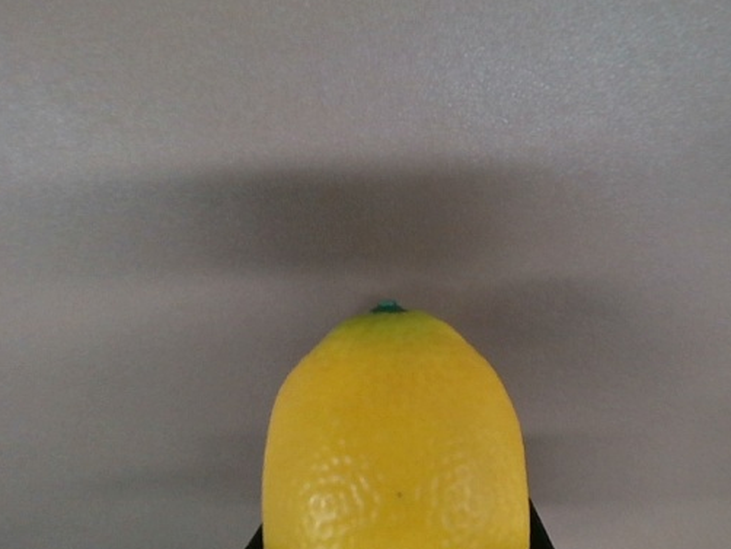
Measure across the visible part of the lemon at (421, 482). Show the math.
True size ≈ 5.5 cm
Opposite edges: (264, 482), (526, 482)
Apparent size = 526 - 264 = 262 px
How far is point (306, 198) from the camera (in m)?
0.155
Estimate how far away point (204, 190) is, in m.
0.155
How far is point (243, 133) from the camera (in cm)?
15.0
